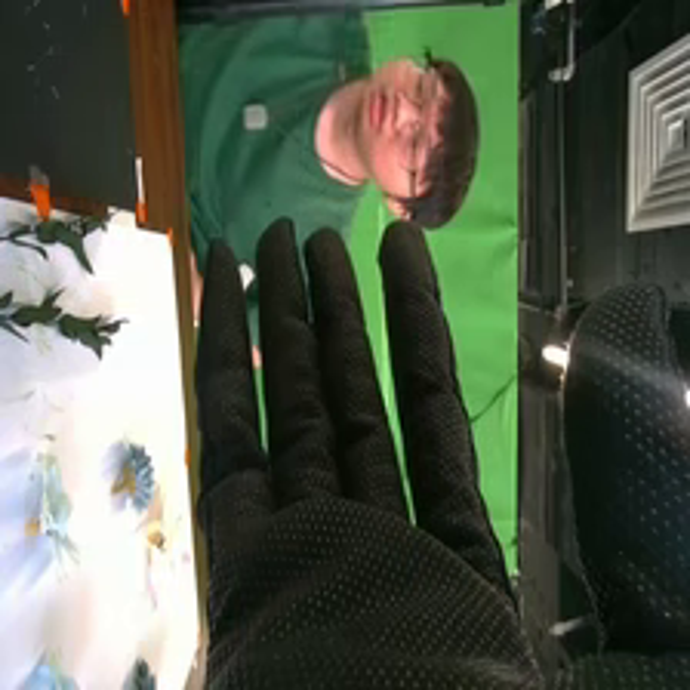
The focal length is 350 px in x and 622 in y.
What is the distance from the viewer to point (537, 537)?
2.731 meters

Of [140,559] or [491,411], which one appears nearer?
[140,559]

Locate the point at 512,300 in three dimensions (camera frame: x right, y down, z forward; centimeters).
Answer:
(69.7, -10.1, 146.8)

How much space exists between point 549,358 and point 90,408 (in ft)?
8.802

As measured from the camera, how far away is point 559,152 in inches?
92.87

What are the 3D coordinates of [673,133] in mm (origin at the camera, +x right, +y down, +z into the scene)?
(1543, -558, 1643)

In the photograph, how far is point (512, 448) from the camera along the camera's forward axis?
1561mm

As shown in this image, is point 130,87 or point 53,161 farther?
point 130,87

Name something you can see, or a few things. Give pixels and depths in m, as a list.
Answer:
- blue flower (140, 475): 0.281 m

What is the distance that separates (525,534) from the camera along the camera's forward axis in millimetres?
2860

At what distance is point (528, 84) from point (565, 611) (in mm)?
2204

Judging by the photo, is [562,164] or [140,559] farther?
[562,164]

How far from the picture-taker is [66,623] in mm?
223

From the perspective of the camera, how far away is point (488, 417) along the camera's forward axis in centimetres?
154.0

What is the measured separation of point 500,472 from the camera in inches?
61.35

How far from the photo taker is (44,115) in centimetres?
22.6

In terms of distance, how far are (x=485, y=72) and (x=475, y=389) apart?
29.43 inches

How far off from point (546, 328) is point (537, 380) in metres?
0.241
